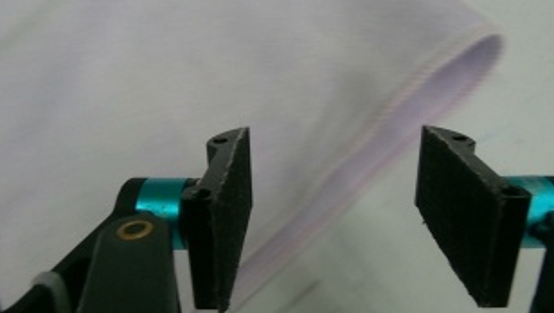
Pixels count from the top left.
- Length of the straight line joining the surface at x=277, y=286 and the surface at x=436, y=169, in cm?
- Around 7.3 cm.
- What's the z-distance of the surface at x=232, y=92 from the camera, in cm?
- It's roughly 16.7 cm from the lens.
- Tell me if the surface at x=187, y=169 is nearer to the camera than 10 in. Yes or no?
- yes
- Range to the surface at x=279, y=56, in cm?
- Close to 17.3 cm.
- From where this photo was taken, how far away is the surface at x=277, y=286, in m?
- That's 0.137 m.
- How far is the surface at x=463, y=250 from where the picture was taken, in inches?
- I'd say 3.1 in.
